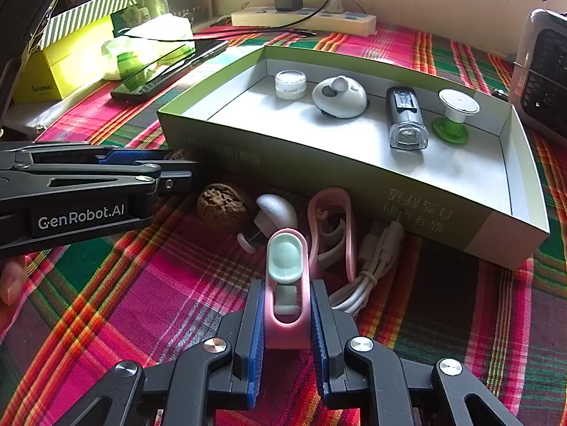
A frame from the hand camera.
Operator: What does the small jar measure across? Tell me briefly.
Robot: Measured across, the small jar comes to 27mm.
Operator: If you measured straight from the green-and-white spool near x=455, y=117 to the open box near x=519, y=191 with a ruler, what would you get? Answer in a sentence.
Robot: The distance of the green-and-white spool from the open box is about 74mm.
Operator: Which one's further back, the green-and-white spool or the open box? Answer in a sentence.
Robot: Of the pair the green-and-white spool and the open box, the one farther out is the green-and-white spool.
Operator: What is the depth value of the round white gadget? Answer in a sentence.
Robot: In this image, the depth of the round white gadget is roughly 211mm.
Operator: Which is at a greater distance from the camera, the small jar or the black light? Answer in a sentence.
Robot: In terms of distance to the camera, between the small jar and the black light the larger belongs to the small jar.
